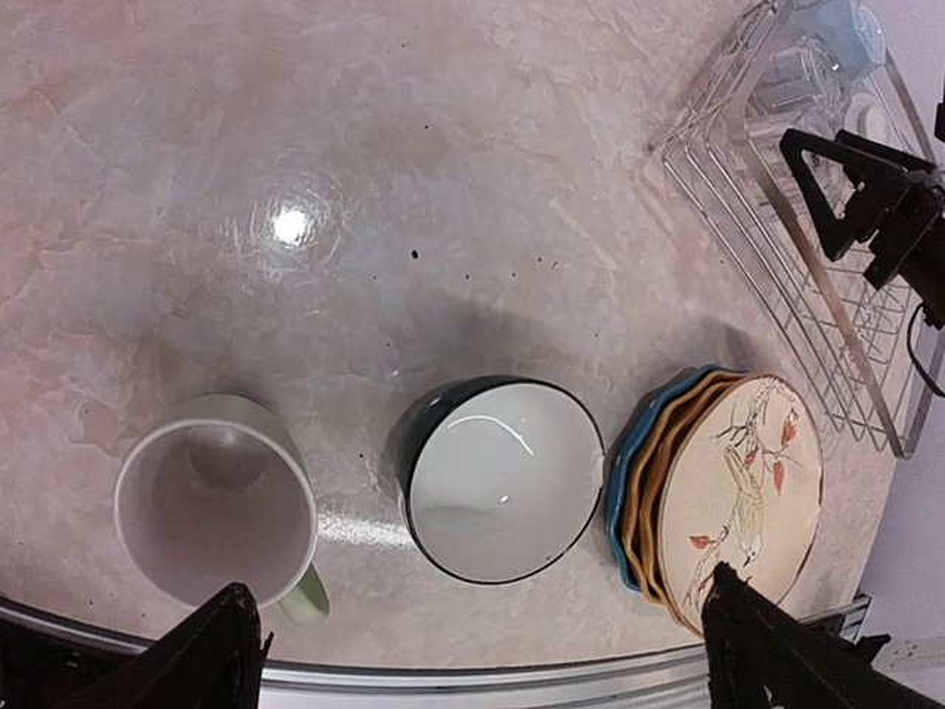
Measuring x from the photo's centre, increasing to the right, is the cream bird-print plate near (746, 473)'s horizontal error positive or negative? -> positive
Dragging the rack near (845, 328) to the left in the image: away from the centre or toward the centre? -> toward the centre
